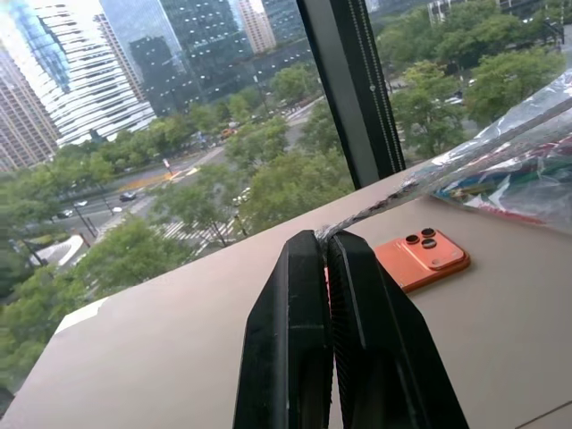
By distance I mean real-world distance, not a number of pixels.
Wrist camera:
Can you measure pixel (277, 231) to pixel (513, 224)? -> approx. 34.3 centimeters
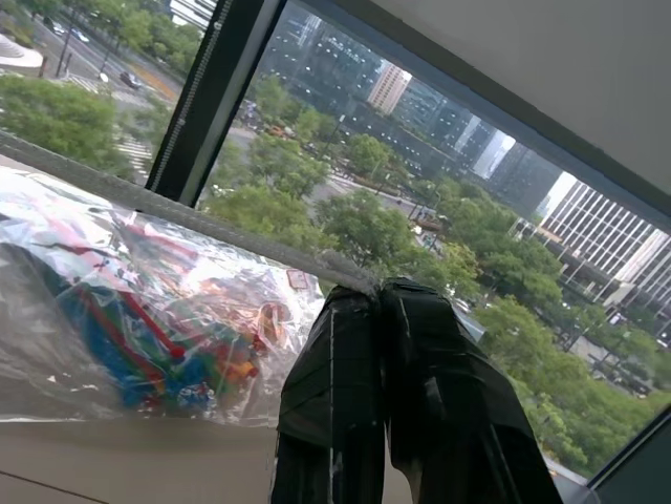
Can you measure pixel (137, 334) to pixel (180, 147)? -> approx. 61.3 centimeters
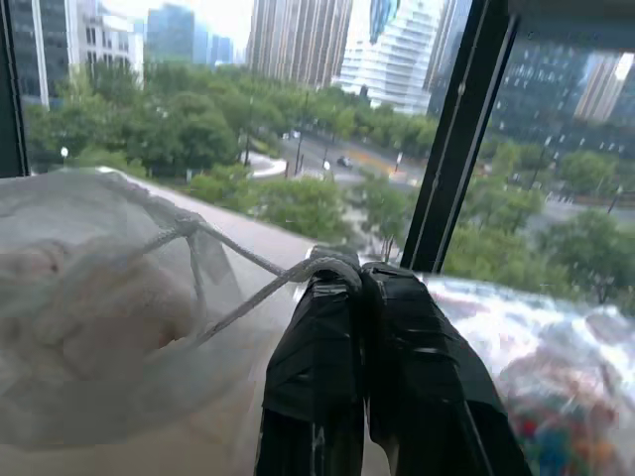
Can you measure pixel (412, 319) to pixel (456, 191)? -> approx. 66.0 centimeters
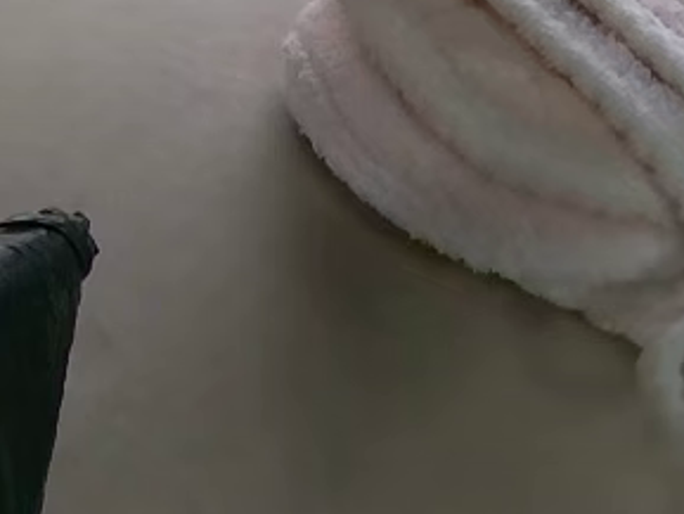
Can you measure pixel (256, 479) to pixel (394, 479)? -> approx. 1.9 centimeters
